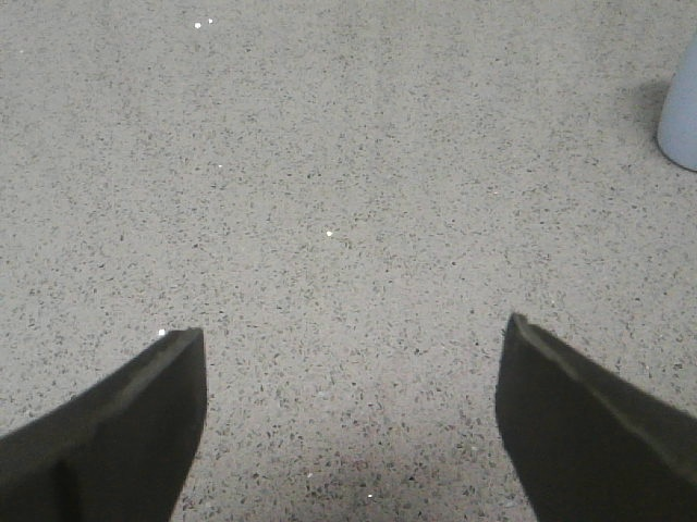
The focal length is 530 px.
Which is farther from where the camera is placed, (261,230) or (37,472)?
(261,230)

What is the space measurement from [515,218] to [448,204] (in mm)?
43

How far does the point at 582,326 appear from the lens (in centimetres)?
30.1

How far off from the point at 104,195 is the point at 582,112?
0.345 meters

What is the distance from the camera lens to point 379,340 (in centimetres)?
29.9

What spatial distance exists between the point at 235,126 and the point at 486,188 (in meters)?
0.187

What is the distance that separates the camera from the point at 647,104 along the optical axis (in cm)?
39.9

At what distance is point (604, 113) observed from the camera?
0.396 meters

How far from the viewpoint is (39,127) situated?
40.2 cm

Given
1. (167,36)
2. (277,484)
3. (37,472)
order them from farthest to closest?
1. (167,36)
2. (277,484)
3. (37,472)

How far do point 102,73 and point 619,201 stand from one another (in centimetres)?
40.0

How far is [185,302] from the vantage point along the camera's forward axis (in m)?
0.316

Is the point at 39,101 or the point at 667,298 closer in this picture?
the point at 667,298

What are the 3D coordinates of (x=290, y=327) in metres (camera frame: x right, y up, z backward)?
(-0.034, -0.052, -0.305)

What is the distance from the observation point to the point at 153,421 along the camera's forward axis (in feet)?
0.286

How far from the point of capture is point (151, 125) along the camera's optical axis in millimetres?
401

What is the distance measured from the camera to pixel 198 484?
0.849 feet

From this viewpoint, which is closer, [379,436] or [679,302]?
[379,436]

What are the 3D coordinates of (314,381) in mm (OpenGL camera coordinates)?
(-19, -78, -287)

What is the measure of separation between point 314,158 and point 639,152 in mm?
226

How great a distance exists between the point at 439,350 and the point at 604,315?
0.318 ft

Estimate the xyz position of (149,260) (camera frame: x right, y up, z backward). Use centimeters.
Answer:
(-12.4, -1.5, -33.3)

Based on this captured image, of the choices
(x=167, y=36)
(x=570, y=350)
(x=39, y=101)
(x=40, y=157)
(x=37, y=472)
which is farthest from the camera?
(x=167, y=36)
